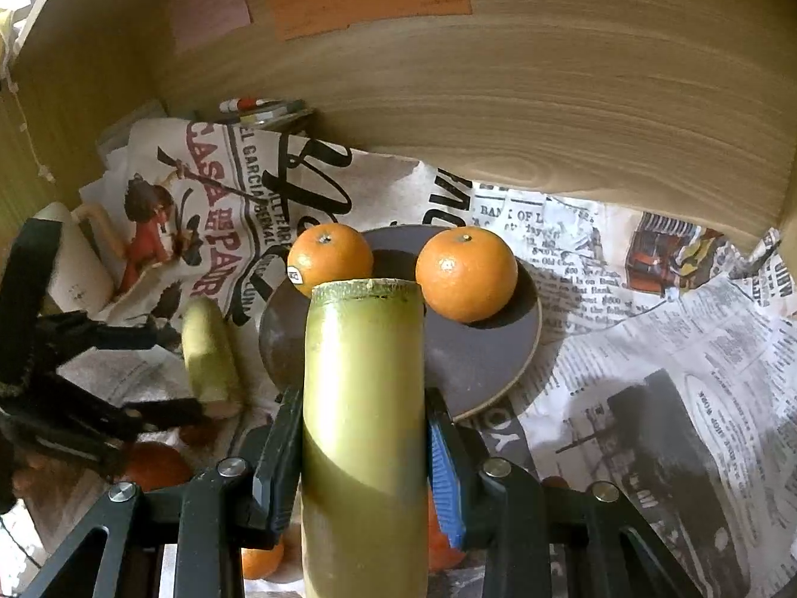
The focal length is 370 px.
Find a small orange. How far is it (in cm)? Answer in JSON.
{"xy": [465, 267], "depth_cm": 21.7}
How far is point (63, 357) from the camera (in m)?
0.189
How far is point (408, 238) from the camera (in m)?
0.316
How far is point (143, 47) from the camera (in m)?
0.380
